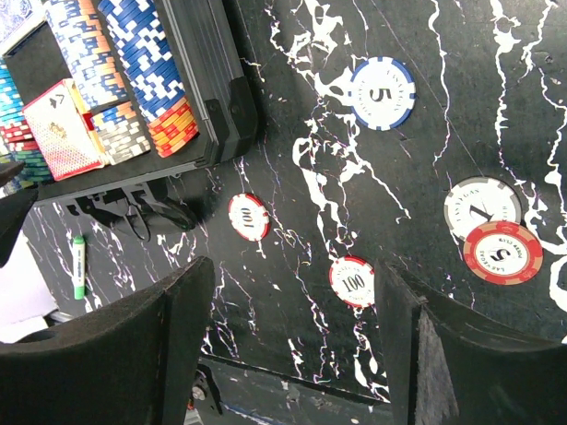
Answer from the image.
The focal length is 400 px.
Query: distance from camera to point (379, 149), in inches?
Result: 9.3 in.
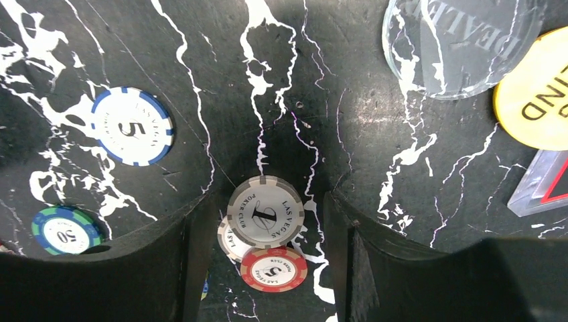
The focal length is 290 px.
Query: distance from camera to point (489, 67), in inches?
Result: 4.6 in.
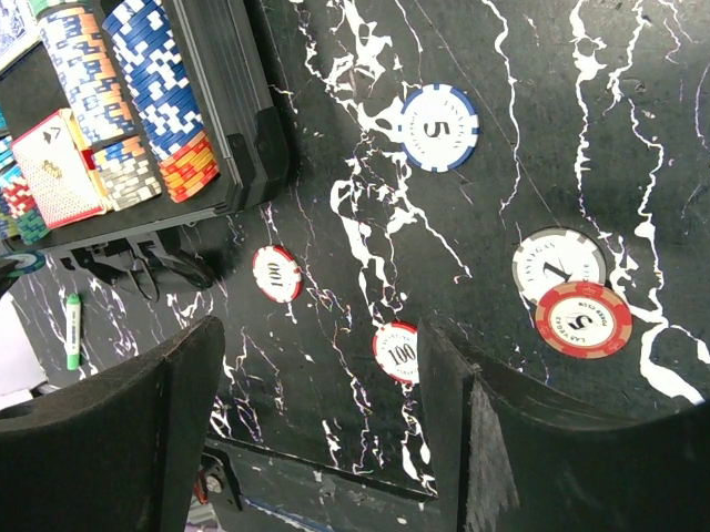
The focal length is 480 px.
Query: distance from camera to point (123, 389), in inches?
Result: 3.4 in.
